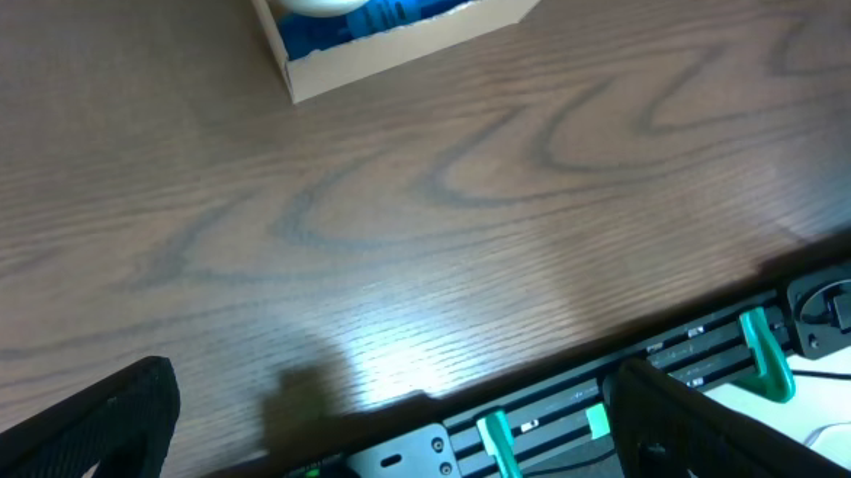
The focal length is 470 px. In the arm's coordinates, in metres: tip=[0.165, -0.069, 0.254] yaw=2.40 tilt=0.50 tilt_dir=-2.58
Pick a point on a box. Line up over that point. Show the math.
Box: pixel (416, 35)
Where the gripper would land: (336, 271)
Error right in the picture ≈ 0.046 m
Error up in the picture ≈ 0.157 m
Picture right, in the arm's axes = (cos(yaw), sin(yaw)) = (cos(2.40), sin(2.40)) = (-0.737, 0.675)
Picture up, in the arm's axes = (-sin(yaw), cos(yaw)) = (-0.675, -0.737)
Move = error right × picture right + error up × picture up = 0.046 × (-0.737, 0.675) + 0.157 × (-0.675, -0.737) = (-0.140, -0.085) m
Goal = tip + move = (0.165, -0.069) + (-0.140, -0.085) = (0.025, -0.154) m
Distance to move = √((-0.140)² + (-0.085)²) = 0.164 m
Lined up to begin with (within 0.02 m)? 0.164 ≥ 0.02, so no
